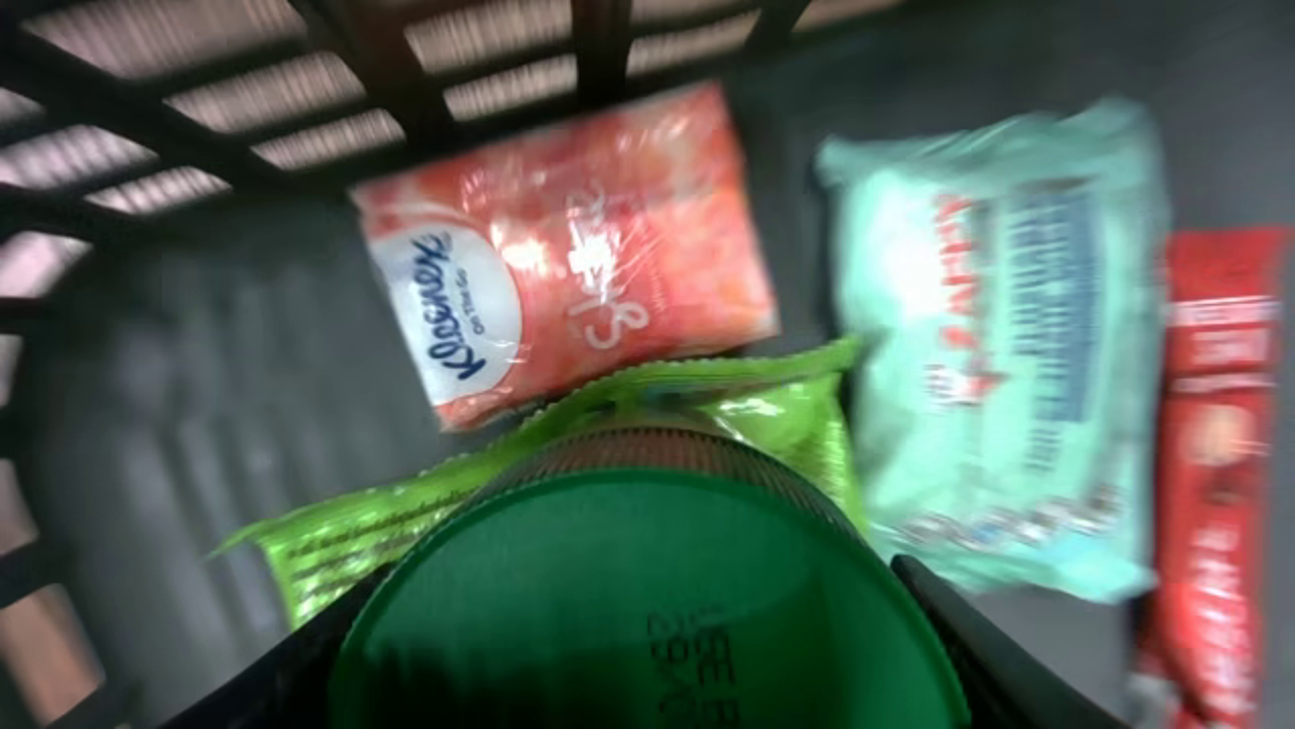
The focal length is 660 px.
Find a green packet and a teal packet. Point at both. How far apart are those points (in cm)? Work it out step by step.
Green packet: pixel (757, 397), depth ≈ 15.1 cm
Teal packet: pixel (1000, 231), depth ≈ 13.6 cm
Gap in the image plane ≈ 6.0 cm
Depth gap = 15.1 - 13.6 = 1.5 cm
Distance = sqrt(gap in the image plane^2 + depth gap^2) = sqrt(6.0^2 + 1.5^2) = 6.2 cm
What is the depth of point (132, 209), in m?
0.147
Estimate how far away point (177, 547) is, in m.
0.160
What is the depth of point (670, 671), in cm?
6.5
